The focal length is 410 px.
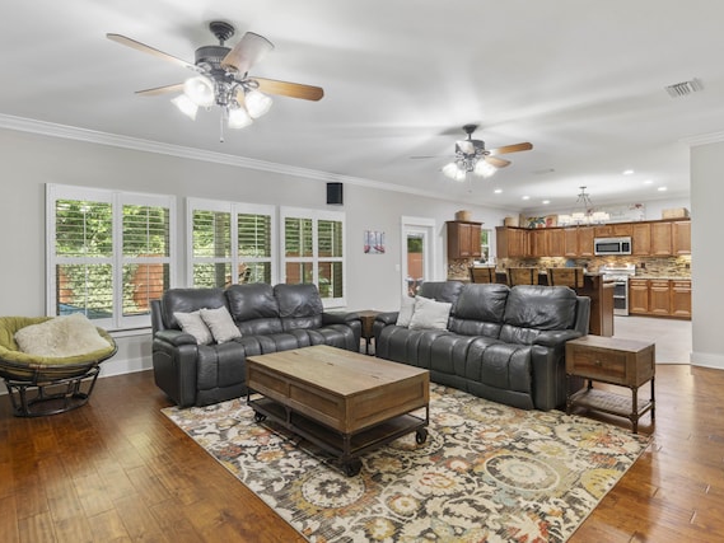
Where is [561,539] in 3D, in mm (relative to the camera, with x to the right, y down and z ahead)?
(889, 1195, 1840)

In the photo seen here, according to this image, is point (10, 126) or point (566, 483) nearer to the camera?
point (566, 483)

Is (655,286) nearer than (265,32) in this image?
No

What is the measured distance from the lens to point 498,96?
3.52 meters

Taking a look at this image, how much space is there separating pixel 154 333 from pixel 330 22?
3.21 m

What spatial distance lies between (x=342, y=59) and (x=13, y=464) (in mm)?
3397

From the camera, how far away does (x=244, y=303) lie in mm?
4576

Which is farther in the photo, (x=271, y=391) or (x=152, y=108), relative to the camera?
(x=152, y=108)

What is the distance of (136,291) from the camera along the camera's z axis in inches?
186

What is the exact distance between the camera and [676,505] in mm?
2097

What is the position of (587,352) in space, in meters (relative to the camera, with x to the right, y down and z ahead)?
(1.76, 0.64, 3.24)

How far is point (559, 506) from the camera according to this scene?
209 centimetres

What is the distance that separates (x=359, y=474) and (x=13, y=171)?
4.35m

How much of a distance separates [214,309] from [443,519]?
3.04m

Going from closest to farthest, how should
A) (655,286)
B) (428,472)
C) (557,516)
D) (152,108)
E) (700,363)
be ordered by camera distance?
1. (557,516)
2. (428,472)
3. (152,108)
4. (700,363)
5. (655,286)

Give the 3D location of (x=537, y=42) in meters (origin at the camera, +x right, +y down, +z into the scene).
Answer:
(1.14, -1.48, 2.68)

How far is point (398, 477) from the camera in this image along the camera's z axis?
7.84 feet

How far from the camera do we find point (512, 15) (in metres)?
2.39

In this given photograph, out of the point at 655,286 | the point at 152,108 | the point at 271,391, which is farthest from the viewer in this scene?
the point at 655,286

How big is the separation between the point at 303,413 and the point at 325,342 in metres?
1.73

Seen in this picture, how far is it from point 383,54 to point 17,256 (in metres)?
3.98

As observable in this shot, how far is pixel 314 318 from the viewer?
5.04m

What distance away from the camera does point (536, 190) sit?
814cm
